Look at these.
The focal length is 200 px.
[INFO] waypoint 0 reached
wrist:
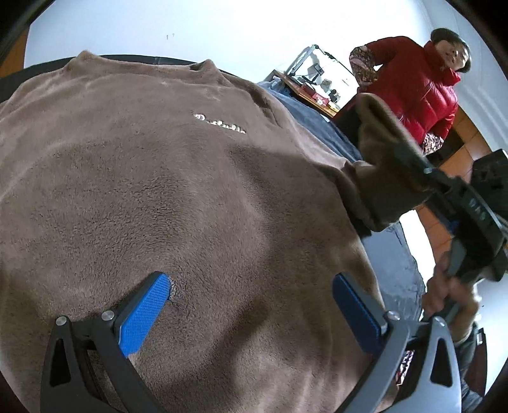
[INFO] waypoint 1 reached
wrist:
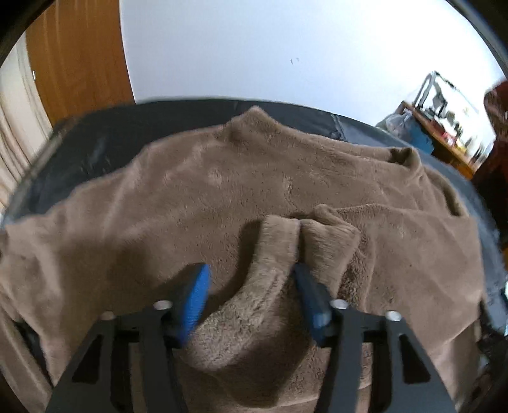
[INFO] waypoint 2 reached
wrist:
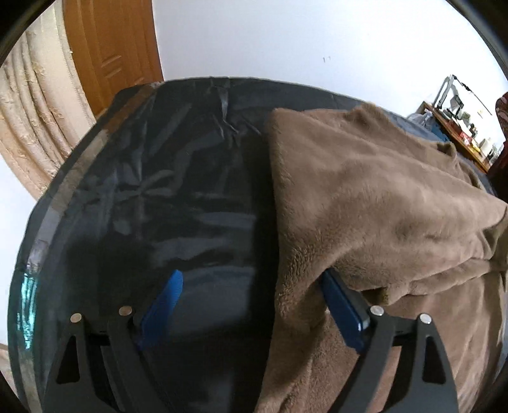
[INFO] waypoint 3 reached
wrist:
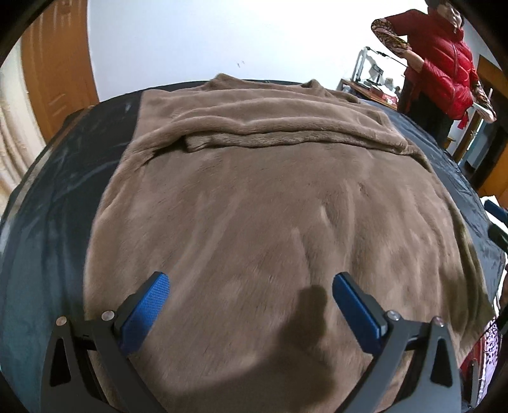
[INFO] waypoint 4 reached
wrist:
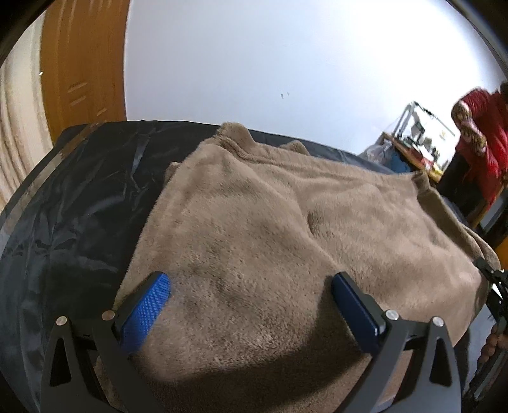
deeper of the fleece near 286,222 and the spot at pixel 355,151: The spot at pixel 355,151
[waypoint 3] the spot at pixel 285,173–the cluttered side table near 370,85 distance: 76 in
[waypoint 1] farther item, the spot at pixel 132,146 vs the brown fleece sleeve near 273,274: The spot at pixel 132,146
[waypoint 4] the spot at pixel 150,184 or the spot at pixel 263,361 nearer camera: The spot at pixel 263,361
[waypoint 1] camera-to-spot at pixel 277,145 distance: 7 in
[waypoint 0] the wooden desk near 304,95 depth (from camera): 49 in
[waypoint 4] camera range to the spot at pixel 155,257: 4 in
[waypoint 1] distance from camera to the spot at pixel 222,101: 10 in
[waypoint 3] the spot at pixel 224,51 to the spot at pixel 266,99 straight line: 54 in
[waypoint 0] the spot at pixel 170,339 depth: 3 in
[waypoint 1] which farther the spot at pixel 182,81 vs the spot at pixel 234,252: The spot at pixel 182,81
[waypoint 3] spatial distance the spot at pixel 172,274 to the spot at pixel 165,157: 5 in
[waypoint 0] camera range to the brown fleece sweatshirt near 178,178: 6 in
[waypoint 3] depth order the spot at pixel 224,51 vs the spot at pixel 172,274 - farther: The spot at pixel 224,51
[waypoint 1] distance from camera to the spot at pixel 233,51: 36 in
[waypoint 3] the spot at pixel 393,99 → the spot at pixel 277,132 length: 71 in
